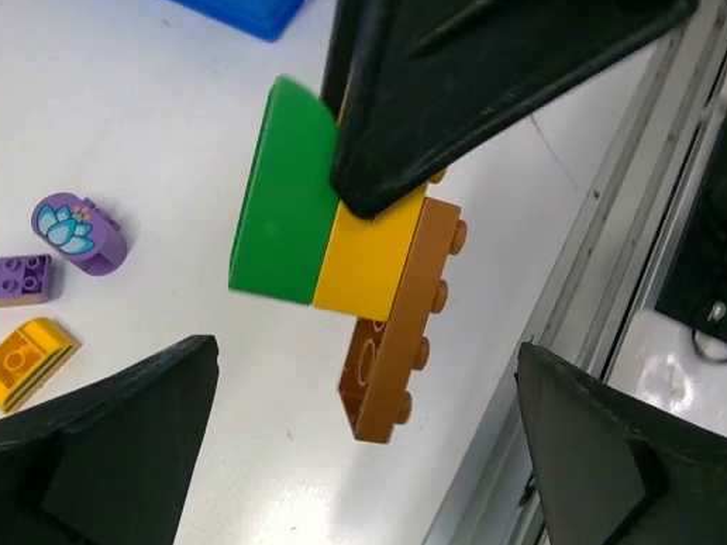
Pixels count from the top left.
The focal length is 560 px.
Input: Say the depth of the surface at [703, 435].
Options: 5cm | 13cm | 3cm | 8cm
Output: 8cm
Input: Could you check which is nearer to the camera, the surface at [383, 303] or the surface at [79, 479]?
Options: the surface at [79, 479] | the surface at [383, 303]
Output: the surface at [79, 479]
Input: Checking: how far is the surface at [3, 424] from my camera right now?
Options: 55cm | 30cm | 9cm | 16cm
Output: 9cm
Input: Let me know whether the surface at [151, 188] is farther from the camera than 60cm.
Options: Yes | No
Output: No
Input: distance from camera to the surface at [420, 217]?
Options: 7cm | 13cm | 4cm | 22cm
Output: 13cm
Input: Tell me the distance between the camera and the surface at [217, 452].
Options: 37cm | 8cm | 22cm | 13cm
Output: 37cm
Input: Find the real distance, not the image one, between the surface at [217, 452] and the surface at [79, 479].
Options: 53cm | 30cm
Output: 30cm
